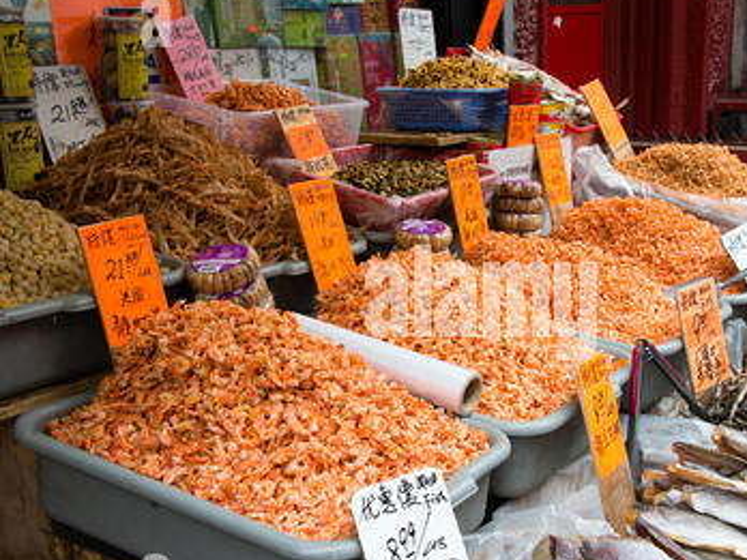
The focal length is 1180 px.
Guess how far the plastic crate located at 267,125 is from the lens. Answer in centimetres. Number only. 234.0
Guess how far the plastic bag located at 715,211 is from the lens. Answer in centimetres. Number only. 271.2
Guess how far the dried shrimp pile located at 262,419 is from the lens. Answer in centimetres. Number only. 154.2
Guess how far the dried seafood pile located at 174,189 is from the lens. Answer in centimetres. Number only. 201.9
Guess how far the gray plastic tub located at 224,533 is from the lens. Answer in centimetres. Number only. 140.4
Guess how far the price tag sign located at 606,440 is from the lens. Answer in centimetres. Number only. 166.4
